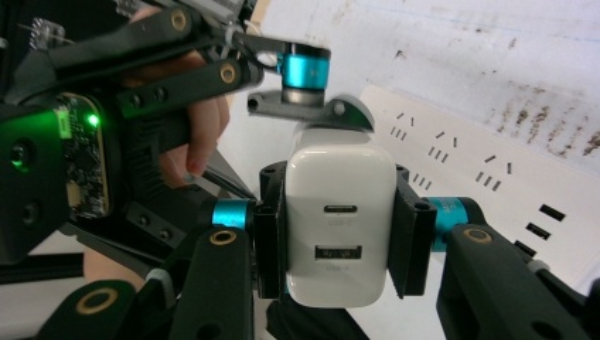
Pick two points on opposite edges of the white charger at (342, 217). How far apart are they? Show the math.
Actual size: about 2.9 cm
Opposite edges: (287, 217), (391, 217)
Size in the image = 391 - 287 = 104 px
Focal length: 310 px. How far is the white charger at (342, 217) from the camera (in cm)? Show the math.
Distance = focal length * actual size / size in the image = 310 * 2.9 / 104 = 8.6 cm
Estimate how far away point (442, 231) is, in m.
0.084
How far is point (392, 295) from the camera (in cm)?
28.6
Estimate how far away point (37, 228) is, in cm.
10.9
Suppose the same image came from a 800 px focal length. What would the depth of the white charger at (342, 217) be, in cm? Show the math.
Distance = focal length * actual size / size in the image = 800 * 2.9 / 104 = 22.3 cm
